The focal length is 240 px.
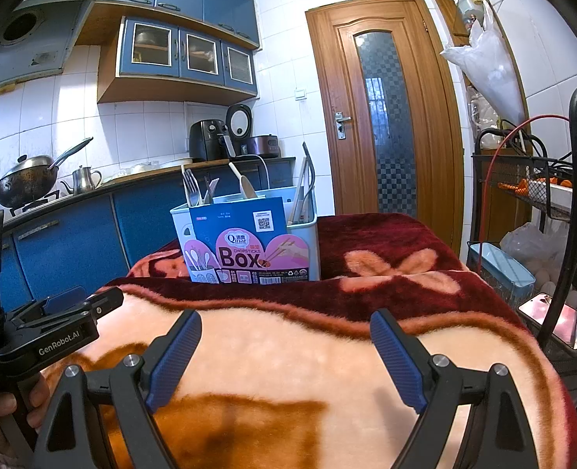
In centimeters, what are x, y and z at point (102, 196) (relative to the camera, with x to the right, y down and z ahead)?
(-59.3, -13.0, 59.0)

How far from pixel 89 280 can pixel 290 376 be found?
750 millimetres

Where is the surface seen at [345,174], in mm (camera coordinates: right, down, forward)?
(362, -382, 1467)

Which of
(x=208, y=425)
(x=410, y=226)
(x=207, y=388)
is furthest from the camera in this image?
(x=410, y=226)

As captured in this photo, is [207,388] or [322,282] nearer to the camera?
[207,388]

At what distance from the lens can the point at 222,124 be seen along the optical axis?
1.27 m

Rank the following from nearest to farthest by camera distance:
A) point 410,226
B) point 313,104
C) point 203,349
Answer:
point 203,349
point 410,226
point 313,104

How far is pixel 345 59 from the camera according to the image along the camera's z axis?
3.942ft

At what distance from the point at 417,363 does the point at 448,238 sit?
152.5cm

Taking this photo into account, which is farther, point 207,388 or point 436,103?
point 436,103

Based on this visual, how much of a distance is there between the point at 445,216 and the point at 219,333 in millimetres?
1473

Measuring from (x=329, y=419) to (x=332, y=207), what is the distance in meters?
1.55

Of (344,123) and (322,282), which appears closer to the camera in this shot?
(322,282)

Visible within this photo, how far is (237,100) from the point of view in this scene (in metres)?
1.60

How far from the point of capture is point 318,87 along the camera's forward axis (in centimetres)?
137.3

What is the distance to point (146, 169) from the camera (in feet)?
3.30

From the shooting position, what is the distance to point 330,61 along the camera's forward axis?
48.95 inches

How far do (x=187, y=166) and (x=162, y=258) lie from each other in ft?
1.93

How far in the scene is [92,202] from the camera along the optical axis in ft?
1.83

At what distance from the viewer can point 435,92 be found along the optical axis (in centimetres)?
103.3

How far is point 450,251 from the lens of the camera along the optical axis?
30.3cm

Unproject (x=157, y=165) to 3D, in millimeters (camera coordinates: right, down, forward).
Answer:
(-676, -367, 1070)

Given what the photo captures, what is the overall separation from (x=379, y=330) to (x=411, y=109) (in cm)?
148.2
